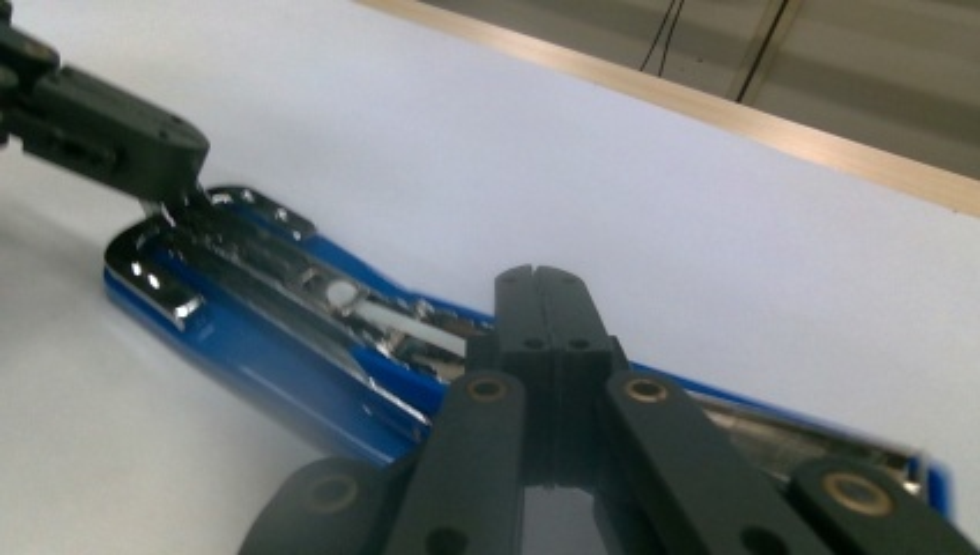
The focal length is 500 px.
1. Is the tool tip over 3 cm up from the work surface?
yes
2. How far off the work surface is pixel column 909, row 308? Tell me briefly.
Its height is 0 cm.
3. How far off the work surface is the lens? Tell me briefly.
The camera is at 13 cm.
